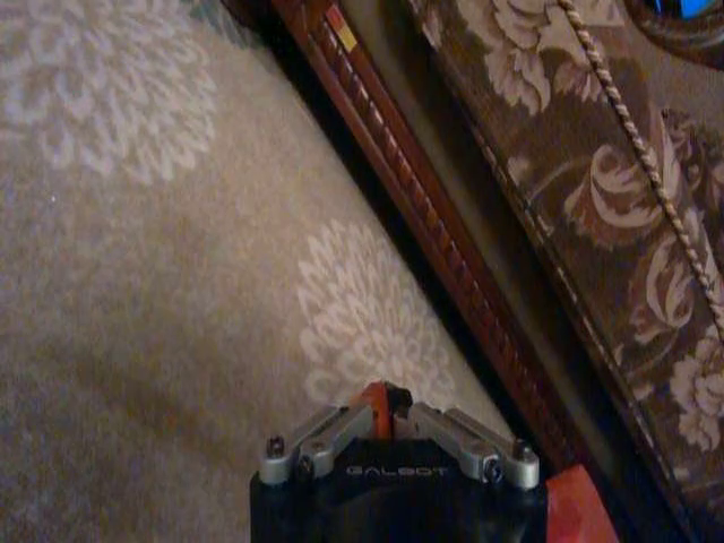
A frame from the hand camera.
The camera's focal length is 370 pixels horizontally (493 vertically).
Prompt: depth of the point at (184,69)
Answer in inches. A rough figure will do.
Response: 19 in

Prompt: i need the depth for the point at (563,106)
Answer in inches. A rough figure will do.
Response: 20 in

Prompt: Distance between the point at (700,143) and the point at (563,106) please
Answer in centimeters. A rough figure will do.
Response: 95 cm

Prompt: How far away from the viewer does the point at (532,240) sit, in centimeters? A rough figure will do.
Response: 61 cm

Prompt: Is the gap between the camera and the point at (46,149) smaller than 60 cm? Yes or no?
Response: yes

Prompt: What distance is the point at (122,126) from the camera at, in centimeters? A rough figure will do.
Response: 39 cm

